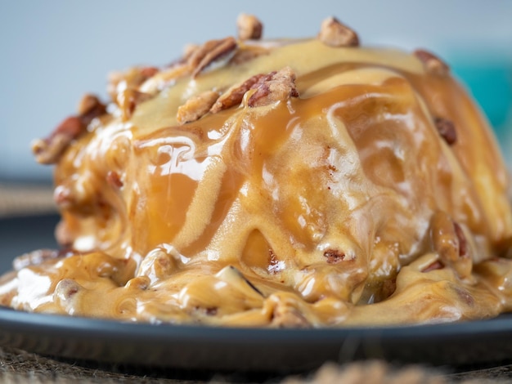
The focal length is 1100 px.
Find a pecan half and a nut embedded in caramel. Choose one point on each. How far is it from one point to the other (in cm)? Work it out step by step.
Pecan half: at (67, 131), depth ≈ 27.0 cm
Nut embedded in caramel: at (274, 88), depth ≈ 22.4 cm
Gap across the image ≈ 5.0 cm
Depth gap = 27.0 - 22.4 = 4.6 cm
Straight-line distance = sqrt(gap across the image^2 + depth gap^2) = sqrt(5.0^2 + 4.6^2) = 6.8 cm
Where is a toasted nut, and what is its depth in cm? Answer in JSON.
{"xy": [451, 243], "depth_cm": 23.0}
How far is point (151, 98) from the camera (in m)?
0.246
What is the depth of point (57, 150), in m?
0.270
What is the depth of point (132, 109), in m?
0.244
